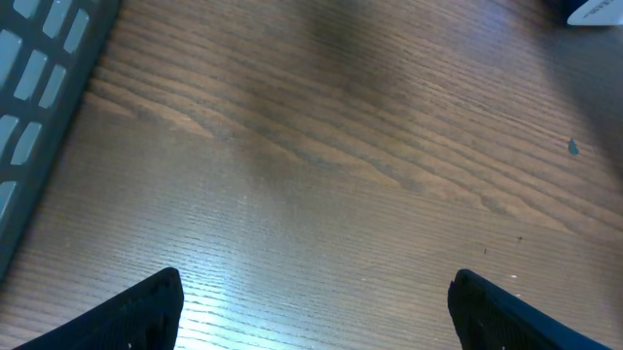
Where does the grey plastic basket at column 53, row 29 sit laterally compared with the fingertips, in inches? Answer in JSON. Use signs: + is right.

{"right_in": -5.4}

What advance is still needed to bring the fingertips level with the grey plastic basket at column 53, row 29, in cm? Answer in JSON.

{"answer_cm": 11.2}

